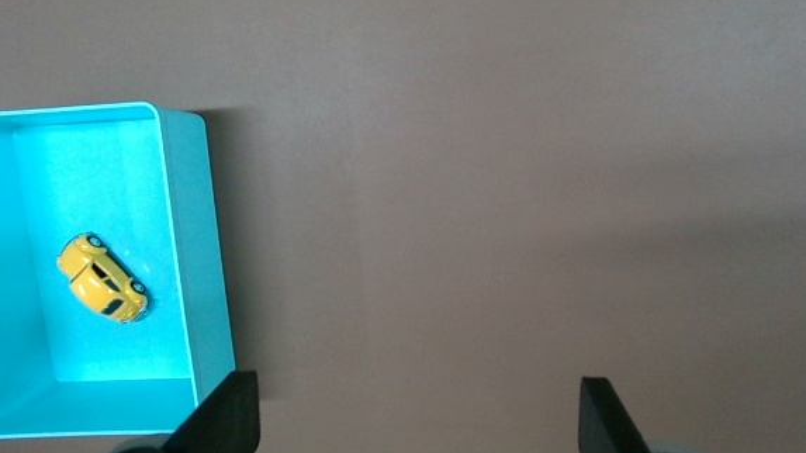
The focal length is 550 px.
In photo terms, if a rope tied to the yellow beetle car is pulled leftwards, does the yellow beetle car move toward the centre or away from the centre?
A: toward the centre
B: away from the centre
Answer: B
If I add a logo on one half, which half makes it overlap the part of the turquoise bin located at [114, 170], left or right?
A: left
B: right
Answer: A
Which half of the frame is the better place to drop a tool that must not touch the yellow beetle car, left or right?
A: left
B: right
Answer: B
